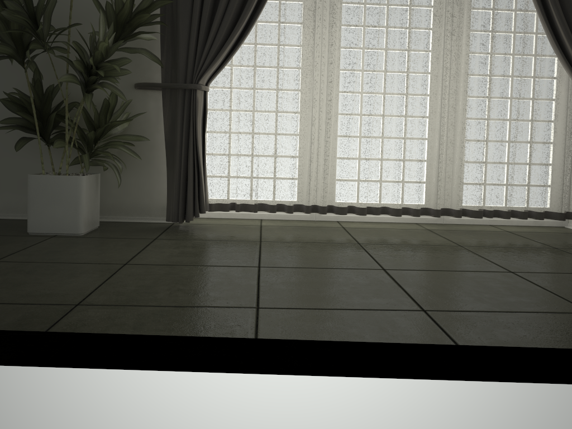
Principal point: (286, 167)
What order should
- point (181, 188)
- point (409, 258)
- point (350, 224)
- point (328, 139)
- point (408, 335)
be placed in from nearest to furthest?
point (408, 335) → point (409, 258) → point (181, 188) → point (328, 139) → point (350, 224)

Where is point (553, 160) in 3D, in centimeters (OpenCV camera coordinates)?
(194, -6, 358)

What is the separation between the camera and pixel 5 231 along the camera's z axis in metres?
2.97

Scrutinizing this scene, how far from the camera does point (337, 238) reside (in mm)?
3075

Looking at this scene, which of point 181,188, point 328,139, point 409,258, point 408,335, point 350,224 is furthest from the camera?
point 350,224

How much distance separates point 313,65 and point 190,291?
208 centimetres

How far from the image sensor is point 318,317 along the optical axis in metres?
1.64

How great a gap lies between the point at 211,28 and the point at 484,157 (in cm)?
208

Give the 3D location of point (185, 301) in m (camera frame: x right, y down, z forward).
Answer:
(-0.36, 0.48, 1.76)

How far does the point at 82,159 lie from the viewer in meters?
2.95

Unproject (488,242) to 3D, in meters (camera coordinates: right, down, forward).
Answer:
(1.27, 0.47, 3.10)

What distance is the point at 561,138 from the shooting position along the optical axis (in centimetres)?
354

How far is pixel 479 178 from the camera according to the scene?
348cm

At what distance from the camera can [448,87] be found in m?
3.53

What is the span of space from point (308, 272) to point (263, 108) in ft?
5.13

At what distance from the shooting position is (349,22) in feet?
11.2

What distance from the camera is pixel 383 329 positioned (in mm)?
1539

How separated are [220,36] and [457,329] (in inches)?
91.1

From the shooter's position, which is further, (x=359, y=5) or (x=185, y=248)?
(x=359, y=5)

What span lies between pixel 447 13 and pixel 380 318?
8.29 ft

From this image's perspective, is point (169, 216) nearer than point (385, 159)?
Yes

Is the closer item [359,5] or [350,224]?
[359,5]

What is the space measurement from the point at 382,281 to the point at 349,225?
150 centimetres
